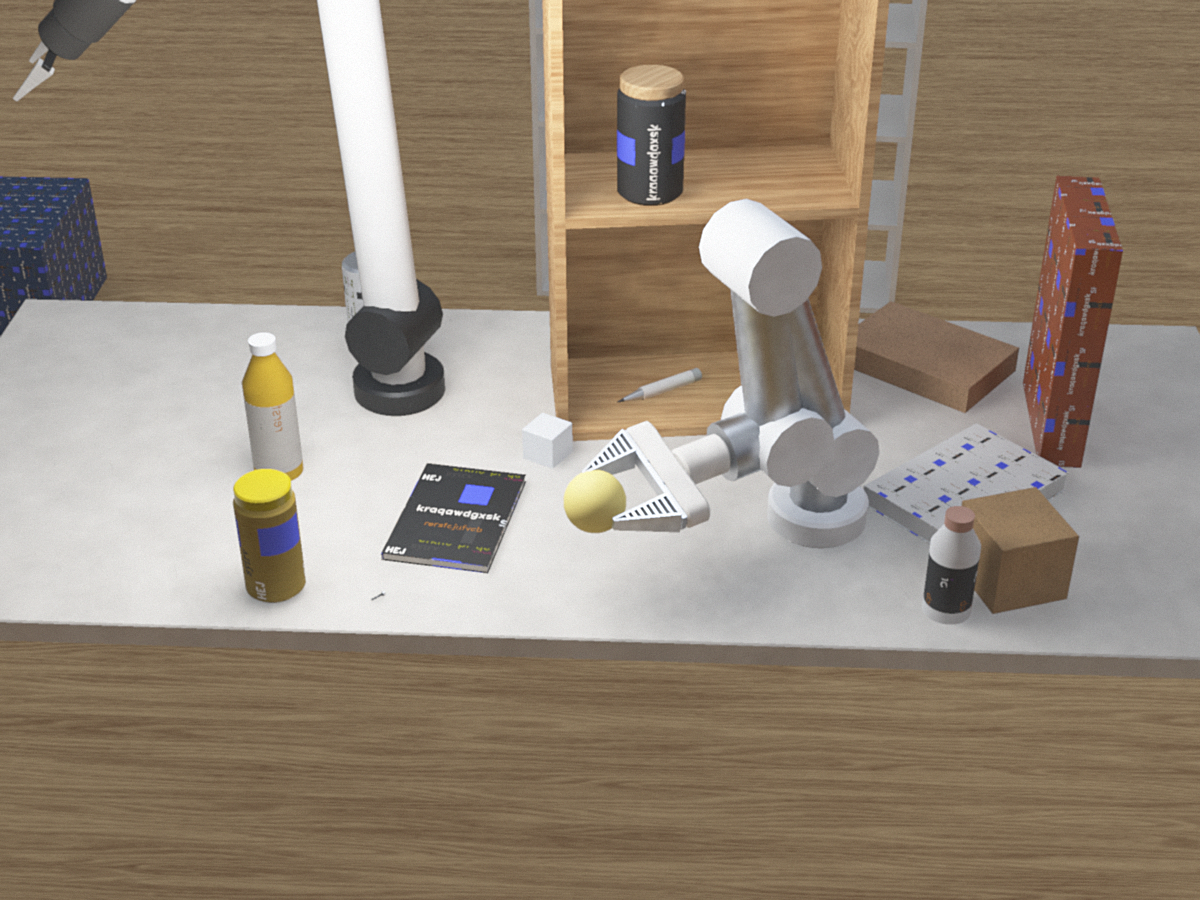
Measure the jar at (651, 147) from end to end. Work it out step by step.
Physical span ~ 15.6 cm
Edges: (651, 65), (651, 205)
Apparent span = 205 - 65 = 140 px
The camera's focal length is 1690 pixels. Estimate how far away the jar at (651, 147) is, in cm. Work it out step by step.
Depth = focal length * physical span / apparent span = 1690 * 15.6 / 140 = 188.3 cm
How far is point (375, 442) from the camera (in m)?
2.093
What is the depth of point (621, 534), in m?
1.937
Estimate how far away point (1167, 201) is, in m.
4.446
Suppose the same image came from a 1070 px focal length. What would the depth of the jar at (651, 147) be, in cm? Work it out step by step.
Depth = focal length * physical span / apparent span = 1070 * 15.6 / 140 = 119.2 cm
